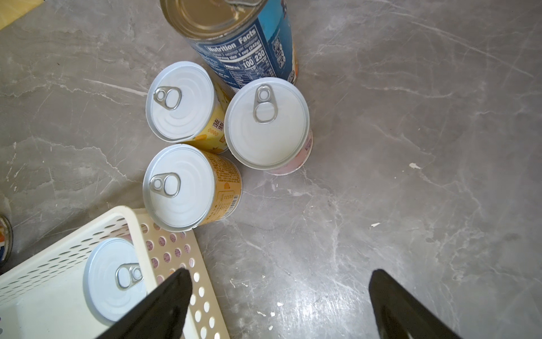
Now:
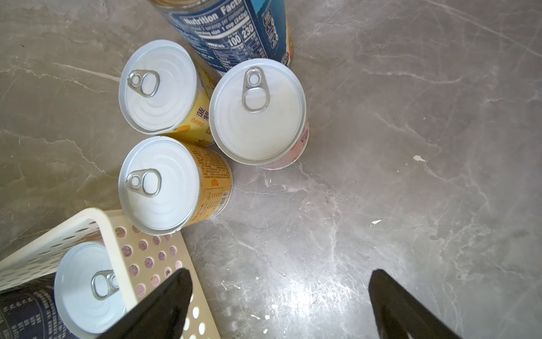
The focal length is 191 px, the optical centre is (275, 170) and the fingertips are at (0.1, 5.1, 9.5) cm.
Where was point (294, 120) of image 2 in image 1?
[298, 130]
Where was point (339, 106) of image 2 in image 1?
[340, 118]
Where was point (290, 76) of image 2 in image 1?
[296, 93]
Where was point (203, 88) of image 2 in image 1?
[219, 102]
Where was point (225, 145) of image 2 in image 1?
[238, 152]
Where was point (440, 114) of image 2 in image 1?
[433, 125]
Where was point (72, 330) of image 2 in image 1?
[95, 317]
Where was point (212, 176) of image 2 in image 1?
[225, 180]
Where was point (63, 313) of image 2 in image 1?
[88, 302]
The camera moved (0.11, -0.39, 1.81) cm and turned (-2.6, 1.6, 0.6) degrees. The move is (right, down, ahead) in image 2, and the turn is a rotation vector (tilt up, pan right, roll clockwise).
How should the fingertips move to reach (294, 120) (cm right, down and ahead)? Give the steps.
Same point in image 1: (298, 130)
Lens distortion: small
Without the rotation = (298, 130) rotated by (2.6, -1.6, -0.6) degrees = (292, 121)
Shift in x = 292 - 294 = -2 px, too small to triangulate
Depth by eye ≈ 14.2 cm
Right of the camera ≈ 1.4 cm
Down from the camera ≈ -3.5 cm
Offset = (right, down, depth) - fingertips = (1.4, -3.5, 14.2) - (0.1, 5.1, 9.5) = (1.3, -8.6, 4.7) cm
Would closing now pinch that exact spot? no
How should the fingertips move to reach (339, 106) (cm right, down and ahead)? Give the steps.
Same point in image 1: (340, 118)
Lens distortion: small
Without the rotation = (340, 118) rotated by (2.6, -1.6, -0.6) degrees = (334, 108)
Shift in x = 334 - 339 = -5 px, too small to triangulate
Depth by eye ≈ 19.5 cm
Right of the camera ≈ 6.5 cm
Down from the camera ≈ -6.1 cm
Offset = (right, down, depth) - fingertips = (6.5, -6.1, 19.5) - (0.1, 5.1, 9.5) = (6.4, -11.2, 10.0) cm
Would closing now pinch that exact spot? no
